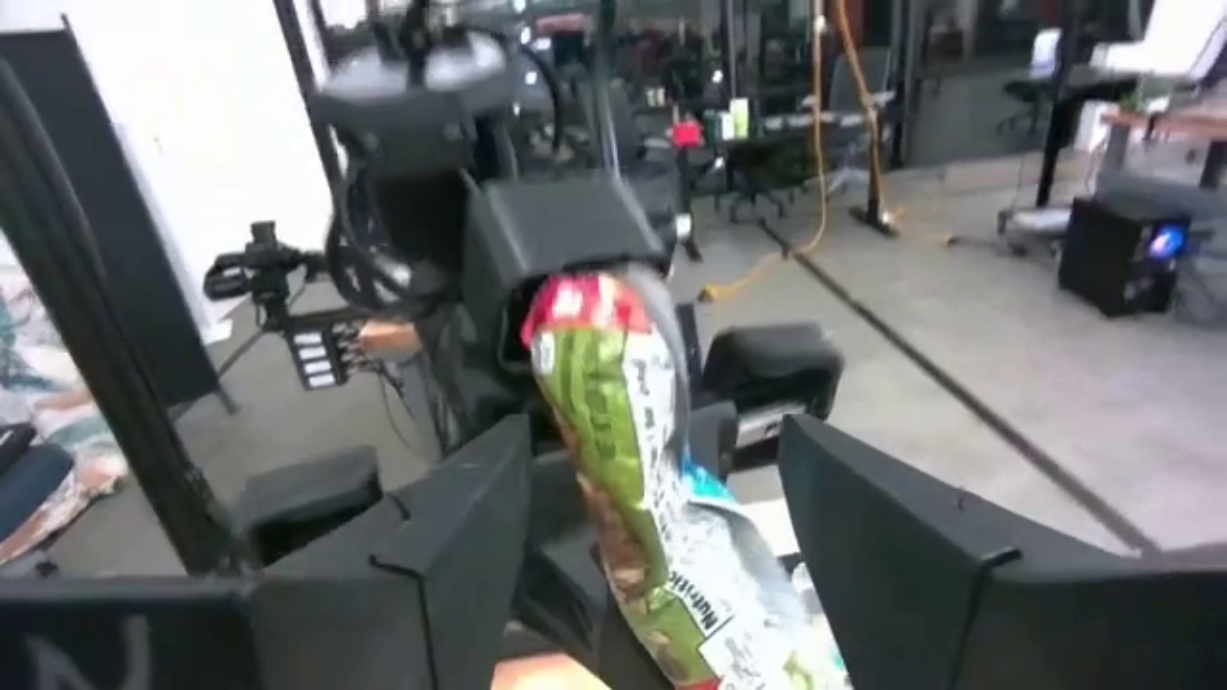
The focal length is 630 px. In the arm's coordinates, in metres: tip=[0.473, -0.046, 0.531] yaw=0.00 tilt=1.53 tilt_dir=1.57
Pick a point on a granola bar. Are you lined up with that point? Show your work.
Granola bar: pixel (624, 441)
Where the gripper would land if lowered vertically: (690, 596)
Offset right in the image ≈ -0.008 m
Offset up in the image ≈ 0.009 m
Image right, in the arm's axes = (cos(yaw), sin(yaw)) = (cos(0.00), sin(0.00)) = (1.000, 0.000)
Image up, in the arm's axes = (-sin(yaw), cos(yaw)) = (0.000, 1.000)
Move = offset right · image right + offset up · image up = -0.008 · (1.000, 0.000) + 0.009 · (0.000, 1.000) = (-0.008, 0.009) m
Goal = tip + move = (0.473, -0.046) + (-0.008, 0.009) = (0.465, -0.037) m
Length of the move = √((-0.008)² + 0.009²) = 0.012 m
Lined up (within 0.02 m)? 0.012 < 0.02, so yes
